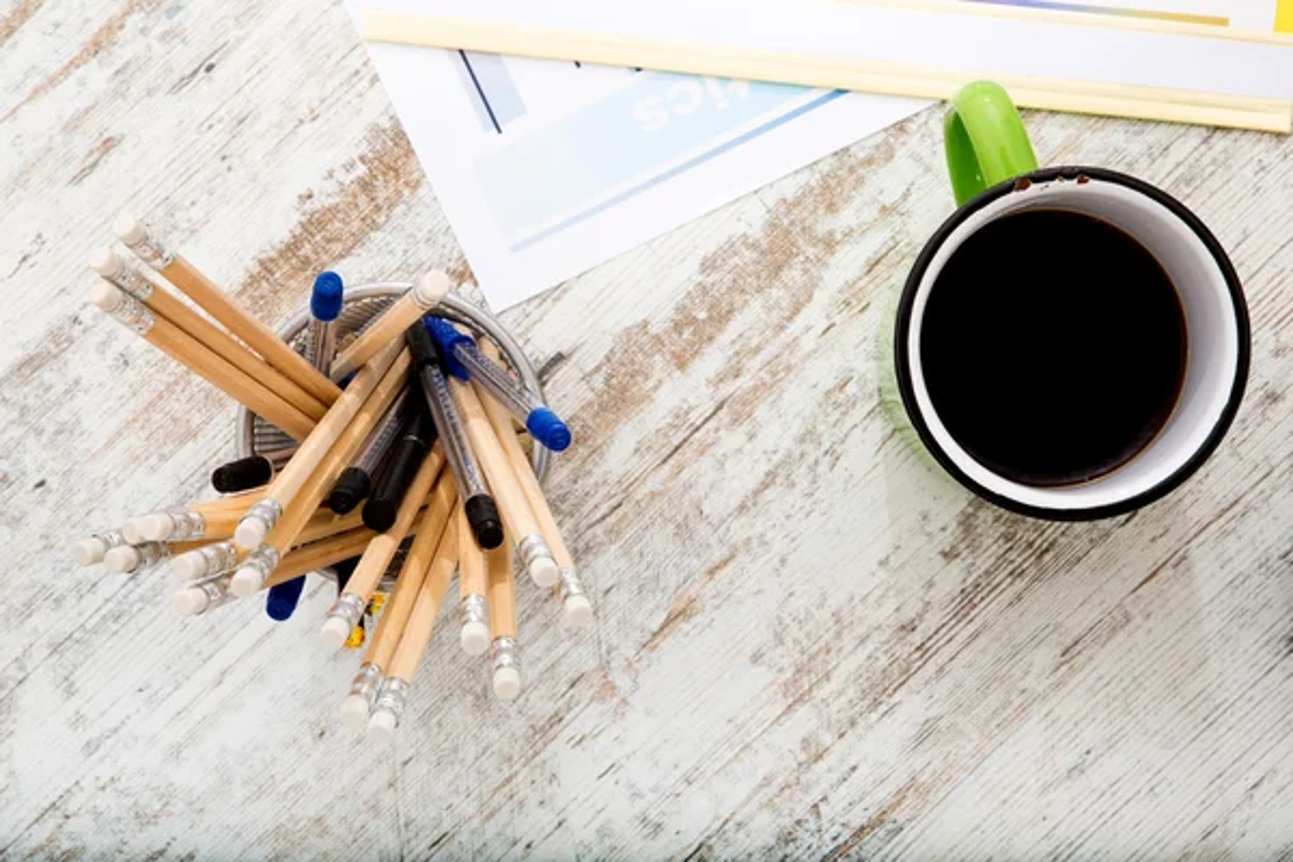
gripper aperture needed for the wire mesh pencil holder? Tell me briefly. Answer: 7.8cm or so.
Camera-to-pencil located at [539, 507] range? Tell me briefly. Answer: The depth is 42.2cm.
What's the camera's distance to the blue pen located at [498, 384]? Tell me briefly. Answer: It's 44.9cm away.
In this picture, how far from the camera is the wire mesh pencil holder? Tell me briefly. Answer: The wire mesh pencil holder sits about 47.4cm away.
